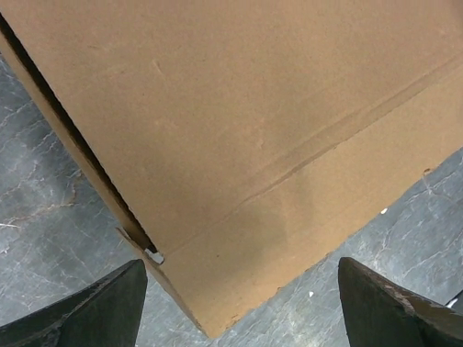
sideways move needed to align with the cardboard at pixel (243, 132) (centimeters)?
right: 0.3
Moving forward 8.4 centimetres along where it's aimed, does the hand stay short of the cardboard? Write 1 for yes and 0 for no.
0
